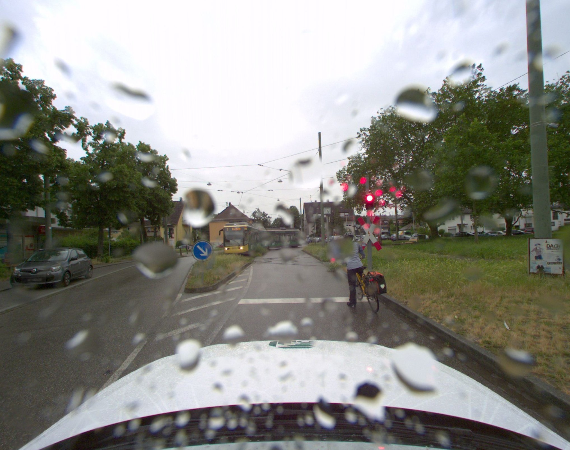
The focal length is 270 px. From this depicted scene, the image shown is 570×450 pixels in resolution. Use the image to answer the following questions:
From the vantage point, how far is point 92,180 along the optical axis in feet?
68.2

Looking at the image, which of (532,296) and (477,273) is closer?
(532,296)

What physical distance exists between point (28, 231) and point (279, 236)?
94.9ft

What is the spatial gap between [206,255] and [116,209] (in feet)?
56.5

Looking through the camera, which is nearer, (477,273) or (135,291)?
(477,273)

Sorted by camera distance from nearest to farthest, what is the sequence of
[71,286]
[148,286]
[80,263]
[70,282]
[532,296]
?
[532,296] → [148,286] → [71,286] → [70,282] → [80,263]

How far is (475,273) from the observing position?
6.53 meters

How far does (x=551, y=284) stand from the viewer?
5.97 m

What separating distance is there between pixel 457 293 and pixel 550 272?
2735 mm

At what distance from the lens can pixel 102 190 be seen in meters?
21.6

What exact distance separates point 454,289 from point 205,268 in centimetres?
971

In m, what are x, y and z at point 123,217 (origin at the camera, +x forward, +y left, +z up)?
(26.63, 15.63, 0.68)

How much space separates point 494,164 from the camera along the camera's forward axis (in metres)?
19.8

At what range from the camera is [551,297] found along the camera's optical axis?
17.8ft

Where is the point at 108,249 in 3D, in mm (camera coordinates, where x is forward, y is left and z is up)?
(30705, 19830, -2710)

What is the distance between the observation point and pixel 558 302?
16.6ft

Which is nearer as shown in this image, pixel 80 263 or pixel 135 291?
pixel 135 291

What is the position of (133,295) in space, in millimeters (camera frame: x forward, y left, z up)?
(8146, 4556, -2111)

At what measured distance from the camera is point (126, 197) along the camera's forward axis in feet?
72.8

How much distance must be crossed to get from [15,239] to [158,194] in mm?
11388

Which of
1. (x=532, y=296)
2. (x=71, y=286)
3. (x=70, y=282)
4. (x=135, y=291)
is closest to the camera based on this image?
(x=532, y=296)

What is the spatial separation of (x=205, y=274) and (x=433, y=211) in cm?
2814

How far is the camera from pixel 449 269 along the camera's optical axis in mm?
7019
